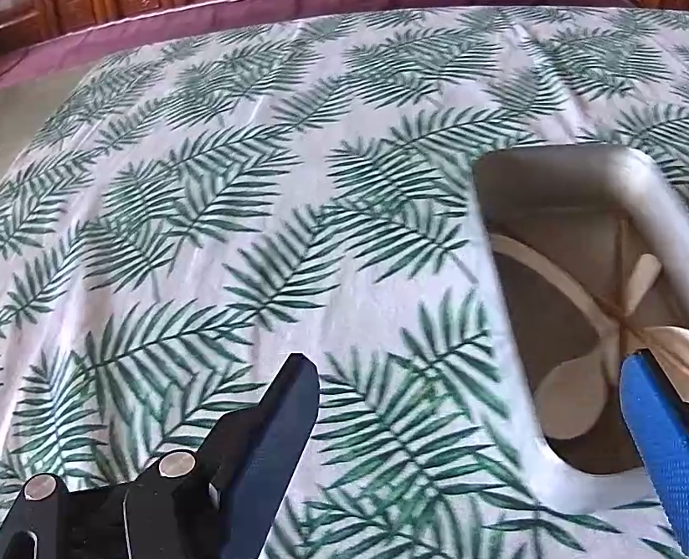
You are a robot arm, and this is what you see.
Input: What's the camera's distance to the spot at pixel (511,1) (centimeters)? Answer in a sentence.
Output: The z-distance from the camera to the spot at pixel (511,1) is 92.5 centimeters.
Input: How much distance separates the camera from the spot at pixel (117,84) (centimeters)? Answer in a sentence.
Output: The spot at pixel (117,84) has a depth from the camera of 59.3 centimeters.
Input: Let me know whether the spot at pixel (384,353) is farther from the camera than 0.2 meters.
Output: yes
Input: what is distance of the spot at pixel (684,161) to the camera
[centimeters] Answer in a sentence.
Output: Along the camera's viewing axis, the spot at pixel (684,161) is 35.2 centimeters out.
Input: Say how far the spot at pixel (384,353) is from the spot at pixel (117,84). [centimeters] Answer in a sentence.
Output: The segment joining the spot at pixel (384,353) and the spot at pixel (117,84) has a length of 53.3 centimeters.
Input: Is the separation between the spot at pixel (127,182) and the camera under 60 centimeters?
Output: yes
